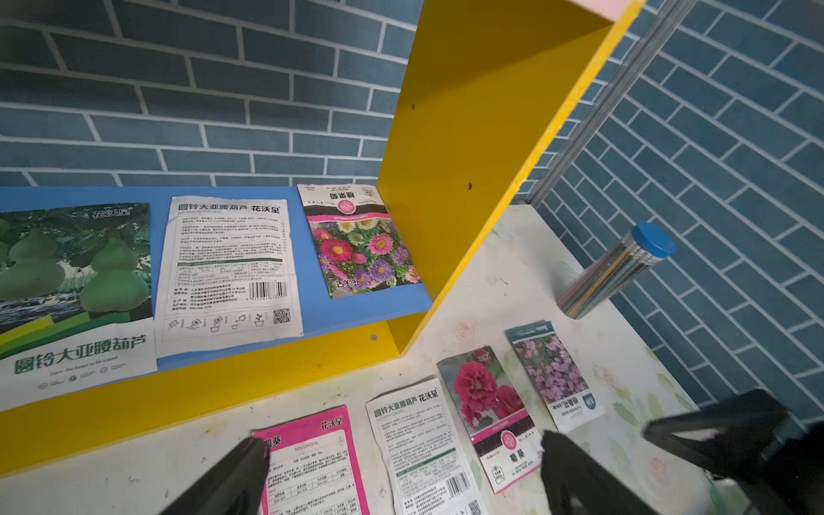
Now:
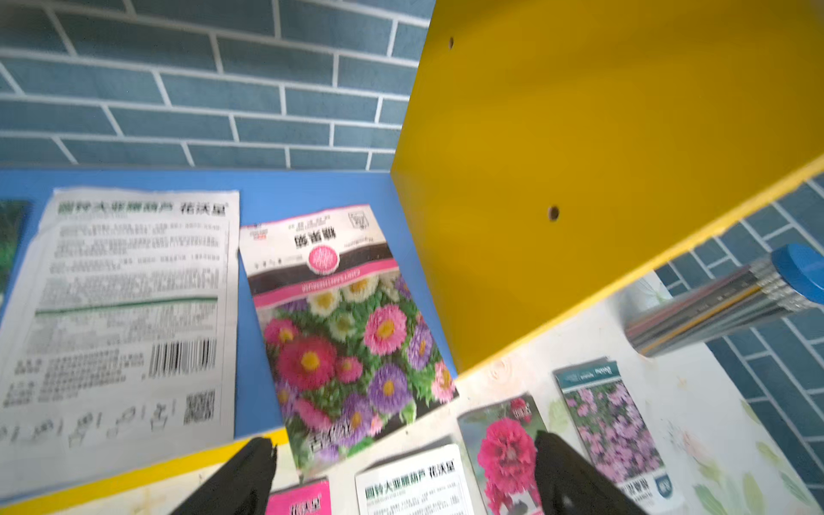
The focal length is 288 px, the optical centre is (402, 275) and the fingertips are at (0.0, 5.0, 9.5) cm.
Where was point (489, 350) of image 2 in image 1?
[446, 273]
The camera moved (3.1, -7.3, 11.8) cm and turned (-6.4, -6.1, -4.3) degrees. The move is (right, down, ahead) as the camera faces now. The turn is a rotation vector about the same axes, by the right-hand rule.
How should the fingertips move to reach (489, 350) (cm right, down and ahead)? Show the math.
Match in image 1: (446, 273)
Lens distortion: small
Corrected for the turn = (446, 273) rotated by (6.4, 6.1, 4.3) degrees = (480, 245)
Shift in y = 245 - 350 = -105 px
Pixels from centre = 245 - 275 = -30 px
Depth = (focal length · move down - pixels from centre · move ahead) / shift = (288 · (-7.3) - (-30) · 11.8) / (-105) = (-2102.4 - (-354)) / (-105) = -1748.4 / (-105) = 16.7 cm
Right of the camera ≈ 5.0 cm
Down from the camera ≈ 4.1 cm
Offset = (right, down, depth) - fingertips = (5.0, 4.1, 16.7) - (0.0, 5.0, 9.5) = (5.0, -0.9, 7.2) cm
Would the fingertips close on that exact spot? no
